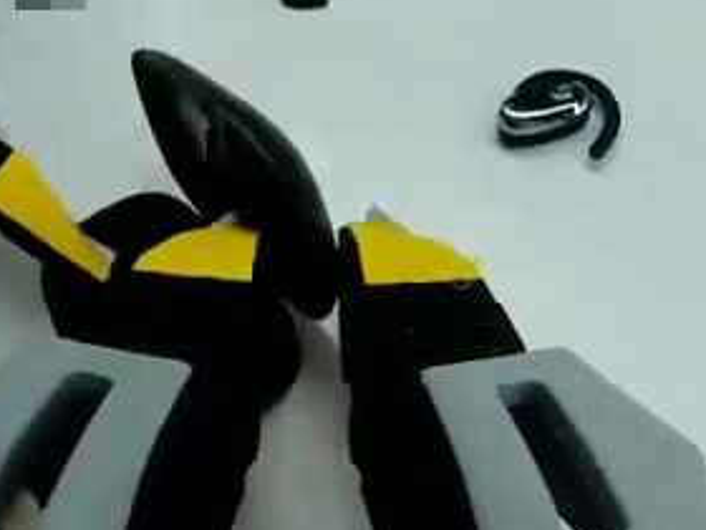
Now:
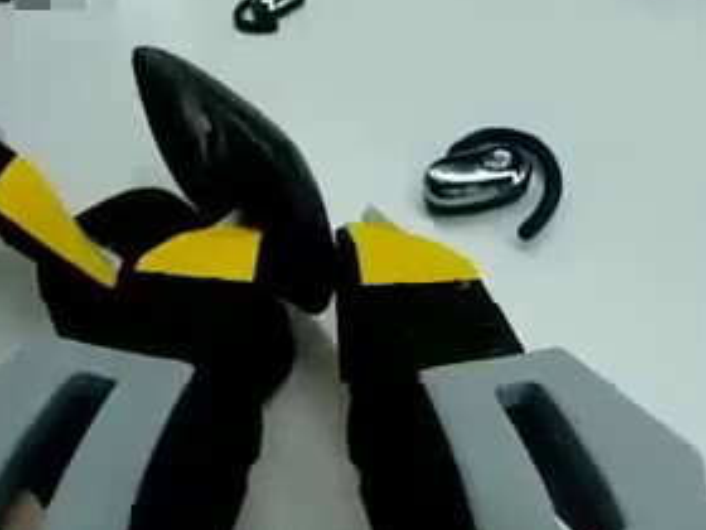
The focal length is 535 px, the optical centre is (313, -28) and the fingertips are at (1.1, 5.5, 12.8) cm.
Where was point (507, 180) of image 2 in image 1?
[569, 111]
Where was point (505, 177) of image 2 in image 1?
[567, 109]
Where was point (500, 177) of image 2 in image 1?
[563, 109]
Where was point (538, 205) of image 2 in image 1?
[599, 135]
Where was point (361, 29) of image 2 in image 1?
[401, 1]
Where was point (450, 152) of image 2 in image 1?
[516, 92]
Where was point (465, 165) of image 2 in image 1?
[530, 102]
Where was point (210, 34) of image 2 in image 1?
[250, 13]
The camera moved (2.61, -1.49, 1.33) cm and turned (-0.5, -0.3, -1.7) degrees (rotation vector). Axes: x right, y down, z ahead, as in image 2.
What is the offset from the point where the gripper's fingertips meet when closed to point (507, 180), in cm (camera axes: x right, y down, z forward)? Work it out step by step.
Same point in image 1: (569, 111)
Lens distortion: noticeable, but triangulation still works here
Without the rotation = (569, 111) rotated by (0.5, 0.3, 1.7) degrees = (568, 114)
Shift in y = 114 - 180 = -66 px
Pixels from centre = 114 - (-28) = 142 px
Depth = (focal length × move down - pixels from centre × move ahead) / shift = (535 × (-1.49) - 142 × 1.33) / (-66) = (-797.15 - 188.86) / (-66) = -986.01 / (-66) = 14.9 cm
Right of the camera ≈ 6.0 cm
Down from the camera ≈ 6.4 cm
From the fingertips = (right, down, depth) - fingertips = (6.0, 6.4, 14.9) - (1.1, 5.5, 12.8) = (4.9, 0.9, 2.1) cm
Would closing now pinch that exact spot? no
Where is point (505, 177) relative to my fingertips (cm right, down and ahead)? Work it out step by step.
Same point in image 1: (567, 109)
Lens distortion: noticeable, but triangulation still works here
Without the rotation = (567, 109) rotated by (0.5, 0.3, 1.7) degrees = (566, 112)
Shift in y = 112 - 177 = -65 px
Pixels from centre = 112 - (-28) = 140 px
Depth = (focal length × move down - pixels from centre × move ahead) / shift = (535 × (-1.49) - 140 × 1.33) / (-65) = (-797.15 - 186.2) / (-65) = -983.35 / (-65) = 15.1 cm
Right of the camera ≈ 6.0 cm
Down from the camera ≈ 6.4 cm
From the fingertips = (right, down, depth) - fingertips = (6.0, 6.4, 15.1) - (1.1, 5.5, 12.8) = (4.9, 0.9, 2.3) cm
Would closing now pinch that exact spot? no
